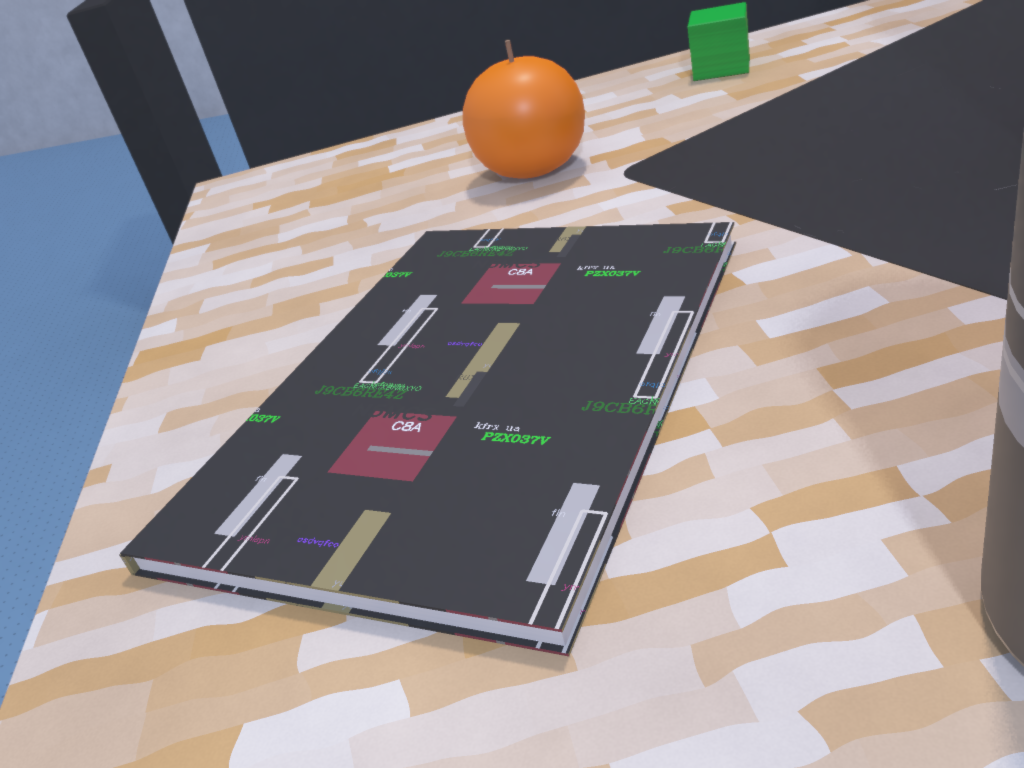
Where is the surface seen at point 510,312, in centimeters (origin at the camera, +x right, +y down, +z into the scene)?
(-0.1, -2.6, 33.6)

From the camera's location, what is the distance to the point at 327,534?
0.25 m

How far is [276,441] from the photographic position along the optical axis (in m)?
0.30

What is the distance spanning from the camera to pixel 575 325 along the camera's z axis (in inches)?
12.53

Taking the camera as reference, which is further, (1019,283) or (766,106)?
(766,106)

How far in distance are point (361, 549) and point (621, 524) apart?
0.07m

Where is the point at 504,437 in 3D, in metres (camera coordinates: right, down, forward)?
(-0.002, 0.016, 0.273)

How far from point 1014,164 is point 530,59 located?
22.0 centimetres

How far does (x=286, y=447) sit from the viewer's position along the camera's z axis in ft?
0.96

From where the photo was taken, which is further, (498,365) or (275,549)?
(498,365)

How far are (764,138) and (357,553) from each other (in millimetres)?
308

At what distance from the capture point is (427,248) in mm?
400

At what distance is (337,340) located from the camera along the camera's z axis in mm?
347

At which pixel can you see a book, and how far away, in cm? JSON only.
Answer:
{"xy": [457, 436], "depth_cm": 27.9}

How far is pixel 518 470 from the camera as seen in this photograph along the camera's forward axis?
259 millimetres

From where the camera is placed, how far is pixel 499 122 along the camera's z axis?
43.4 cm

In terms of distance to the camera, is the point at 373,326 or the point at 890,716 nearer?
the point at 890,716

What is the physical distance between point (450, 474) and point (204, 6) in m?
0.66
